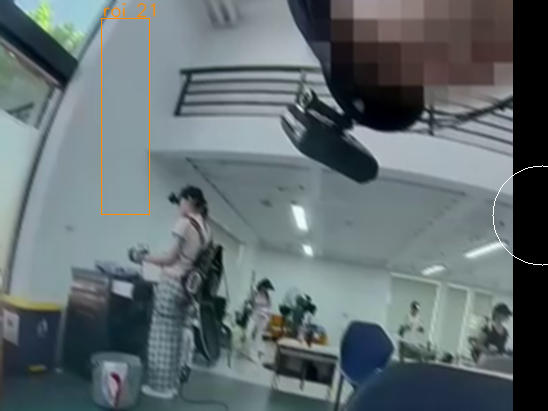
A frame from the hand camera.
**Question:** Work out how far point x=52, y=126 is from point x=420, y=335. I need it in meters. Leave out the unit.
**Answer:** 6.36

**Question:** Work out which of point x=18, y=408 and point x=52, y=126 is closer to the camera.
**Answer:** point x=18, y=408

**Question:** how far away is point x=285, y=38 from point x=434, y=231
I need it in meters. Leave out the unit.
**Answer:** 3.50

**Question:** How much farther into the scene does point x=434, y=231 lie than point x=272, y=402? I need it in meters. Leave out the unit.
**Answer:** 2.18

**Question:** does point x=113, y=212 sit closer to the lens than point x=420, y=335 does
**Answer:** yes

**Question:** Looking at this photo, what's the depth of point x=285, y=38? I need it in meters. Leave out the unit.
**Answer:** 3.76

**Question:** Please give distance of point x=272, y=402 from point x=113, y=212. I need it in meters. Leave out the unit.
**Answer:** 2.42

